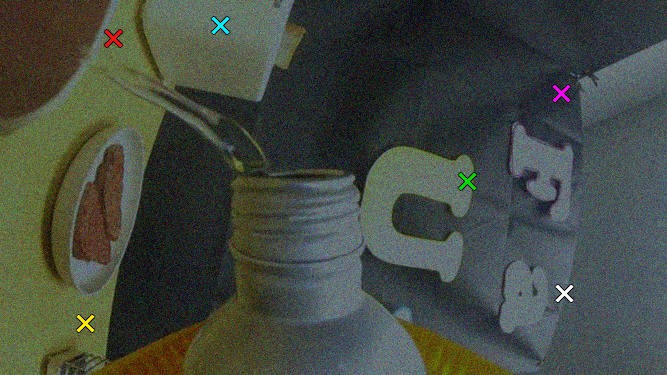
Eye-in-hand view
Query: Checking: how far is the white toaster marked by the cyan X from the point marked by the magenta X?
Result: They're about 130.9 centimeters apart.
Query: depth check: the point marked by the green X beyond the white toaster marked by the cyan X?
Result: yes
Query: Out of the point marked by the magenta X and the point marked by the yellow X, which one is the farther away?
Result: The point marked by the magenta X is the farther one.
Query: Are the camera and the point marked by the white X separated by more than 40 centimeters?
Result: yes
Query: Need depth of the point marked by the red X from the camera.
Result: 26.7 centimeters.
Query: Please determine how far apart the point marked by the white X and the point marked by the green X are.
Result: Straight line: 65.6 centimeters.
